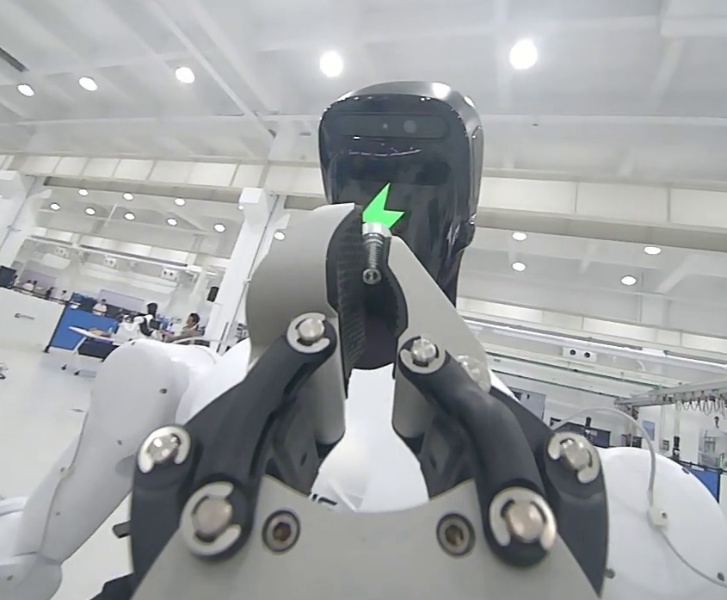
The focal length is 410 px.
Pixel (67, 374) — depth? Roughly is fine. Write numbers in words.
Eighteen feet
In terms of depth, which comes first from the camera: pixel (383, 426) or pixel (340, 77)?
Pixel (383, 426)
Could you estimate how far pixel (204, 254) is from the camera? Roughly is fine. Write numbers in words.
Twenty-two feet
